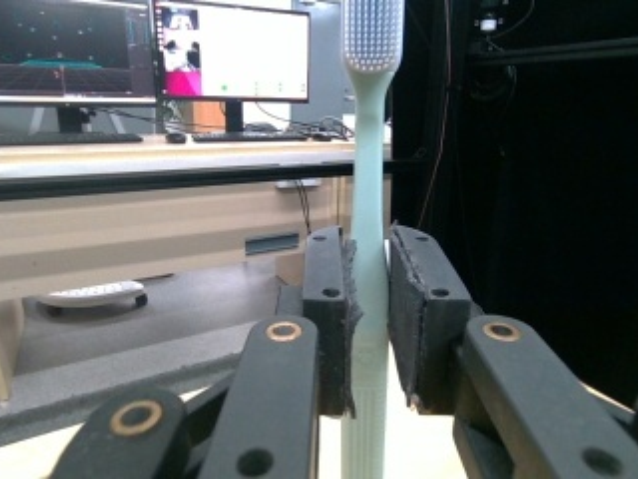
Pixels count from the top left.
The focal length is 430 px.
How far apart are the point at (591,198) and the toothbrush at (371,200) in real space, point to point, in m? 1.28
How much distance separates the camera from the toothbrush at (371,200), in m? 0.11
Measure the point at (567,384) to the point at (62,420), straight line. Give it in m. 1.61
